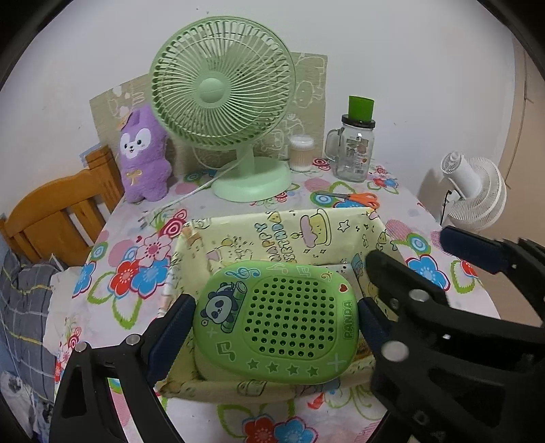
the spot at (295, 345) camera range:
9.4 centimeters
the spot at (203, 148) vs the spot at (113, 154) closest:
the spot at (203, 148)
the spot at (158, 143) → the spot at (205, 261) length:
31.8 centimeters
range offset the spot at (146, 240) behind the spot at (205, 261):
10.2 centimeters
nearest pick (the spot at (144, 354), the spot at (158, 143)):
the spot at (144, 354)
